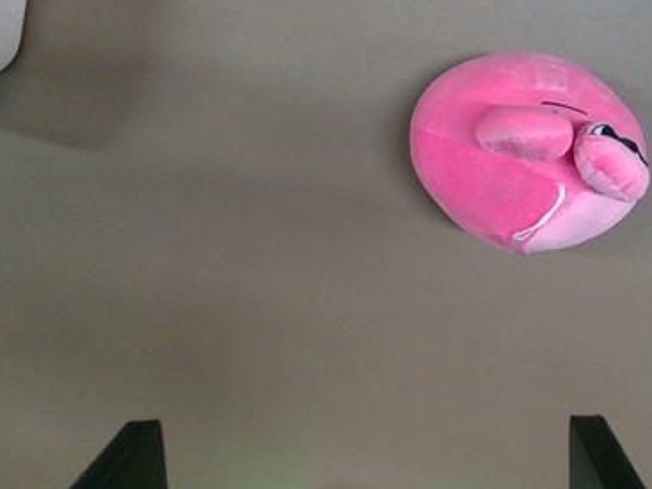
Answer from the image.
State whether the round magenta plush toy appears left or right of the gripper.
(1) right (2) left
(1)
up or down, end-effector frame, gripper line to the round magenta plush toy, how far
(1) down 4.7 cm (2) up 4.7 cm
(2)
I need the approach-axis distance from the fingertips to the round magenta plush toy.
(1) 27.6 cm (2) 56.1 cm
(1)
